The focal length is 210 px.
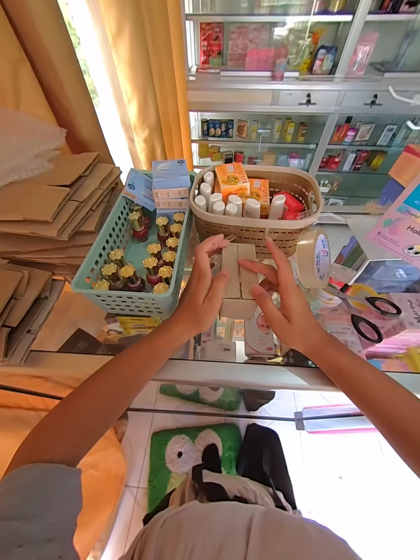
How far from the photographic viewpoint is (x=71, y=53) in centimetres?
42.9

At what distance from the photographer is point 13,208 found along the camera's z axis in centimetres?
34.4

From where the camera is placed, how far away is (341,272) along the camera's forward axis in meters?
0.52

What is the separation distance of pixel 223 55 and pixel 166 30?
0.75 metres

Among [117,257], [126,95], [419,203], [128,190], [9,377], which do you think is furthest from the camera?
[126,95]

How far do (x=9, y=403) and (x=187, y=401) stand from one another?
815 mm

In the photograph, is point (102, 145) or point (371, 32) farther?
point (371, 32)

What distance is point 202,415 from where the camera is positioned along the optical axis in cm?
115.2

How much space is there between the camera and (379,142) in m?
1.42

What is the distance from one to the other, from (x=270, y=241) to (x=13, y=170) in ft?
1.49

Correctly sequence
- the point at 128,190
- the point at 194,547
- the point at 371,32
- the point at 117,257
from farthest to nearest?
the point at 371,32, the point at 128,190, the point at 117,257, the point at 194,547

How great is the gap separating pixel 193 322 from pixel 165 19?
1208 mm

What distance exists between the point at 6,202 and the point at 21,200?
0.070 feet

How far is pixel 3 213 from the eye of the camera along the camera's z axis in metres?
0.34

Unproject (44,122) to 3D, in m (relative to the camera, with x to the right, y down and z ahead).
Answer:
(-0.346, -0.329, 0.441)

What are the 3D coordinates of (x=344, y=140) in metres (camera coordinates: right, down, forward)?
(0.917, -0.953, 1.441)

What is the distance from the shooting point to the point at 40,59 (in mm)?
408

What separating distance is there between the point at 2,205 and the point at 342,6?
6.468ft

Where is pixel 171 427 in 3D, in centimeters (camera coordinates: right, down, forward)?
(-20.3, 76.8, 110.3)

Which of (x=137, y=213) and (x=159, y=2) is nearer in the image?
(x=137, y=213)

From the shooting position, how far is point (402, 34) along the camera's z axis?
4.057 feet

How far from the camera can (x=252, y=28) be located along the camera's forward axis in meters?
1.29
